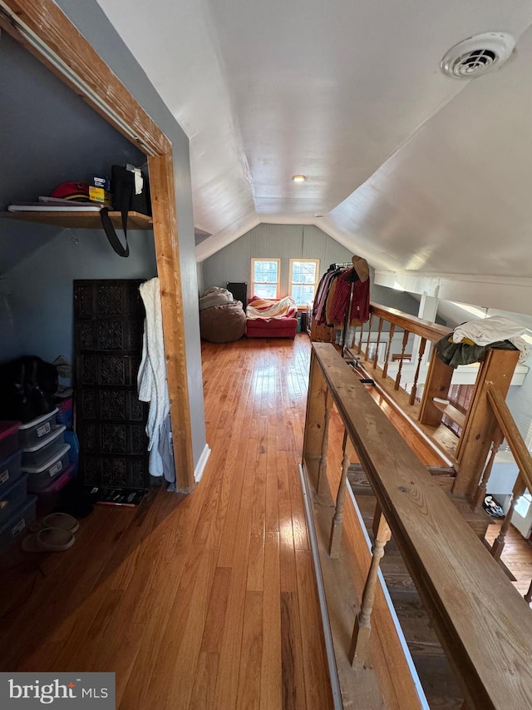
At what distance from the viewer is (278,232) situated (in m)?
7.28

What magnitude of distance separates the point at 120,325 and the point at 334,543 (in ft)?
5.20

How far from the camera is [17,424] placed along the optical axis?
5.01ft

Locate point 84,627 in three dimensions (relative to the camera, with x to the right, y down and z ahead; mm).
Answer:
(-721, 1079, 1196)

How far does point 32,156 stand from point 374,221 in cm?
389

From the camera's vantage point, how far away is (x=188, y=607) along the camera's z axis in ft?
4.19

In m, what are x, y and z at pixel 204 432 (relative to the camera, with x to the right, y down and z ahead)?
(-0.46, 0.59, 2.29)

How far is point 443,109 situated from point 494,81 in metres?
0.34

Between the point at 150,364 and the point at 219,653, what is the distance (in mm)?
1302

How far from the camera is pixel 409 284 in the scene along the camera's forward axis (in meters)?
5.38

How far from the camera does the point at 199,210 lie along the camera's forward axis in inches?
128

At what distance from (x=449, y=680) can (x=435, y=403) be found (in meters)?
1.46

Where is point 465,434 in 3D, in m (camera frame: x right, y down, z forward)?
(1.13, 0.44, 1.70)

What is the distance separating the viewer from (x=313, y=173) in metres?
2.98

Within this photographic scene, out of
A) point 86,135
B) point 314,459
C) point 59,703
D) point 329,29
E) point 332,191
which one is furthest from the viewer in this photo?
point 332,191

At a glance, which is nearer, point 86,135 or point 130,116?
point 130,116

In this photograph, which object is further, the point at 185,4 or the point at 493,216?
the point at 493,216

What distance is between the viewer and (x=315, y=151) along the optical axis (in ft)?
7.83

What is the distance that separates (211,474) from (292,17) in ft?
7.58

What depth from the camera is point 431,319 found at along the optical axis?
16.1ft

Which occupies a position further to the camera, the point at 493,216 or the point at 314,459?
the point at 493,216

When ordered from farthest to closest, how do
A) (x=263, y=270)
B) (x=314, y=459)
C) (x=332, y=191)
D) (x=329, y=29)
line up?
1. (x=263, y=270)
2. (x=332, y=191)
3. (x=314, y=459)
4. (x=329, y=29)

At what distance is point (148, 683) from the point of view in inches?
41.0
